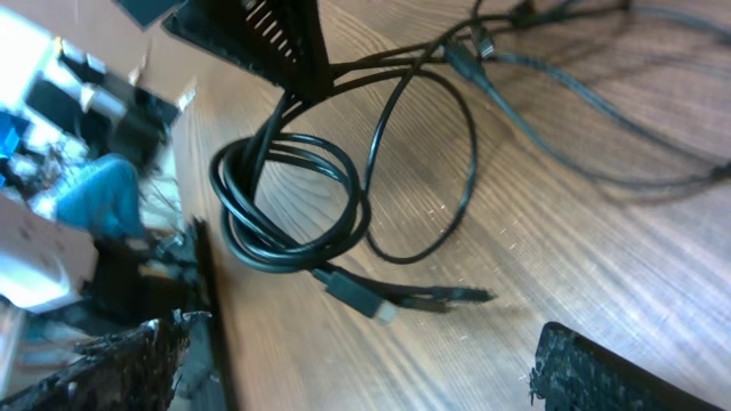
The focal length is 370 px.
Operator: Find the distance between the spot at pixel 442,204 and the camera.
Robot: 29cm
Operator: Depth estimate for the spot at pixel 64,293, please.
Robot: 33cm
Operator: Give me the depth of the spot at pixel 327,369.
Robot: 31cm
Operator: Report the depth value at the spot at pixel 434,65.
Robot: 35cm
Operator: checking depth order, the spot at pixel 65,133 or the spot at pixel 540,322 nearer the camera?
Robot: the spot at pixel 540,322
